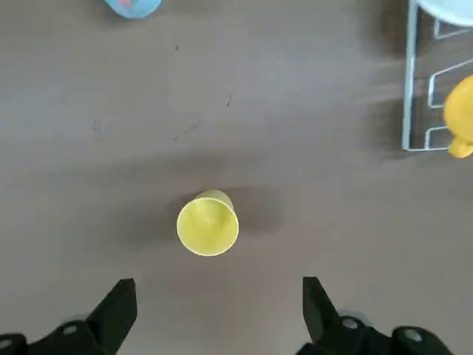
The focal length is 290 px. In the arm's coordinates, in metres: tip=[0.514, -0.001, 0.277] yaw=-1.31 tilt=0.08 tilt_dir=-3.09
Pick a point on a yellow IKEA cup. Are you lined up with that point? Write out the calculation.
Yellow IKEA cup: at (459, 103)
Going straight down, the gripper lands at: (235, 180)
Gap right in the picture ≈ 0.215 m
Gap up in the picture ≈ 0.099 m
Picture right, in the arm's axes = (cos(yaw), sin(yaw)) = (cos(-1.31), sin(-1.31)) = (0.258, -0.966)
Picture up, in the arm's axes = (-sin(yaw), cos(yaw)) = (0.966, 0.258)
Move = gap right · picture right + gap up · picture up = 0.215 · (0.258, -0.966) + 0.099 · (0.966, 0.258) = (0.151, -0.182) m
Target = tip + move = (0.514, -0.001) + (0.151, -0.182) = (0.665, -0.183) m
Length of the move = √(0.151² + (-0.182)²) = 0.236 m
Lined up (within 0.02 m)? 0.236 ≥ 0.02, so no
